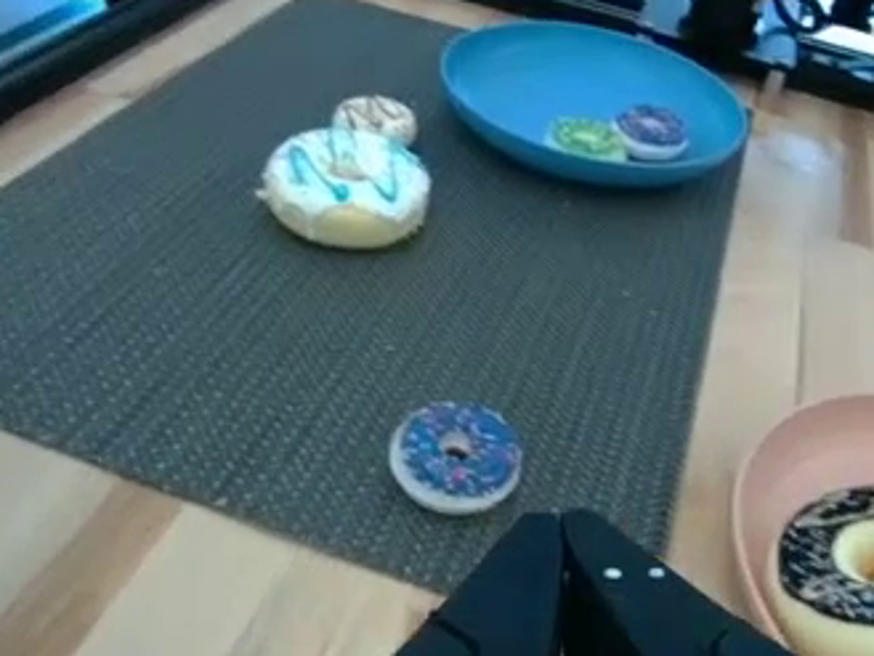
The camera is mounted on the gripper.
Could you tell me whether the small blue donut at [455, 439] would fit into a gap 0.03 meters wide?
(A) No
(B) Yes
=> A
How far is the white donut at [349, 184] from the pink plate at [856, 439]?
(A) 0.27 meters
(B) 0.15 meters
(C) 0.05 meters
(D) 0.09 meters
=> A
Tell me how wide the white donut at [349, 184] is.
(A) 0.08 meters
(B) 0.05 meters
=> A
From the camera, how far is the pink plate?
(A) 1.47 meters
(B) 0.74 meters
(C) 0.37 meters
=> C
